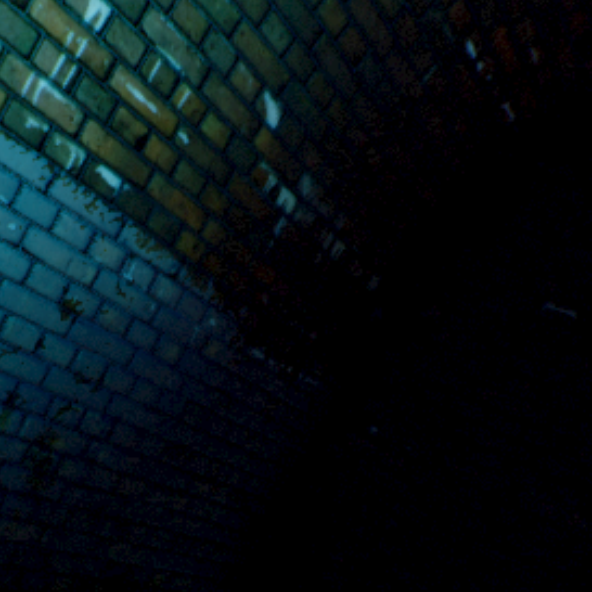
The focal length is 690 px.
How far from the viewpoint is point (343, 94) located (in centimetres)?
285

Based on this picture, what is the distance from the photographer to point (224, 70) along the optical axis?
2.42 m

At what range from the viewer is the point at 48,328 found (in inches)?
85.5

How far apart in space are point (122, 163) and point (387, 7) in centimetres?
117

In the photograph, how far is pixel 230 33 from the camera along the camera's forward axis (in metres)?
2.39

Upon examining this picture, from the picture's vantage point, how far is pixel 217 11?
2323mm

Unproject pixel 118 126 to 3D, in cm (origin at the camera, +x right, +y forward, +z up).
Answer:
(-56, 218, 52)

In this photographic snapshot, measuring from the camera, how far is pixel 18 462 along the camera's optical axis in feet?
7.22

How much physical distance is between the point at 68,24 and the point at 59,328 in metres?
0.90

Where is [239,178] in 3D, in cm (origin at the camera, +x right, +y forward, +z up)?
(-22, 264, 42)

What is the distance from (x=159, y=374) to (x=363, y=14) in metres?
1.48

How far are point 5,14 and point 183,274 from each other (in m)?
1.05

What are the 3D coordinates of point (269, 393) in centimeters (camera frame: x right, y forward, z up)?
(-13, 316, -45)

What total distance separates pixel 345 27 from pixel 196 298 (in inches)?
43.0

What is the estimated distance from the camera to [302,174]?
2.87 m

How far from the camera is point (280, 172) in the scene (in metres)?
2.78

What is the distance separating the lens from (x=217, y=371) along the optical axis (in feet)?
9.37

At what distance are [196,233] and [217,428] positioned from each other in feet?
2.93
